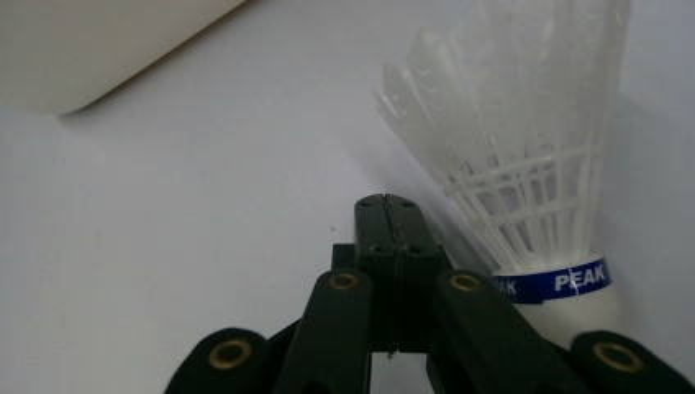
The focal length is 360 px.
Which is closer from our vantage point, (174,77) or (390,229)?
(390,229)

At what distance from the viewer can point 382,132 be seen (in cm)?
13.4

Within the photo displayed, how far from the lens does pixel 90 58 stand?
0.155 meters

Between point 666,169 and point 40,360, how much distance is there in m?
0.225

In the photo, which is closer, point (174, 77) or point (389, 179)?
point (389, 179)

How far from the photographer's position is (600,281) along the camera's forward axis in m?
0.074

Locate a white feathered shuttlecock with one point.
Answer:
(533, 189)

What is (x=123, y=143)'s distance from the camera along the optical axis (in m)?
0.167

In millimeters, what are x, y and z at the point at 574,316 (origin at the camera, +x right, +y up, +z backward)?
(42, -22, -65)

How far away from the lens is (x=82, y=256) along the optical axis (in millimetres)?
148

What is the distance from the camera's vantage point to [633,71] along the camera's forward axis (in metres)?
0.120

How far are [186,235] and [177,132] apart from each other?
5.2 centimetres

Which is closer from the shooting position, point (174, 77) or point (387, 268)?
point (387, 268)

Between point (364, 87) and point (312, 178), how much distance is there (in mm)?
43

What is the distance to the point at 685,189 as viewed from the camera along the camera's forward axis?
10.3cm

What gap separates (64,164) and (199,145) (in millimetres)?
75

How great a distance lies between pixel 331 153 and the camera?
0.448 feet

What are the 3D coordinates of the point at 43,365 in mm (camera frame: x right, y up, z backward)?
(-114, -63, -133)
